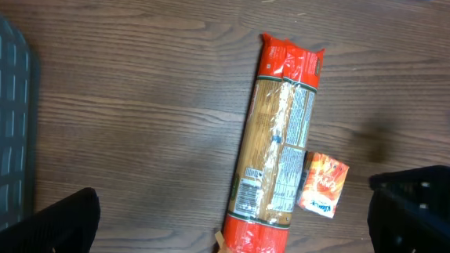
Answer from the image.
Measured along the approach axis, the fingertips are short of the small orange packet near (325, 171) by 19 centimetres.
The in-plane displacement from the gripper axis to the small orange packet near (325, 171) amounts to 12 centimetres to the right and 14 centimetres down.
